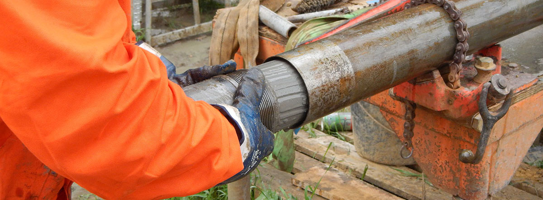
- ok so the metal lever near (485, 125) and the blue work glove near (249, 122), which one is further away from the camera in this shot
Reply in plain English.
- I think the metal lever.
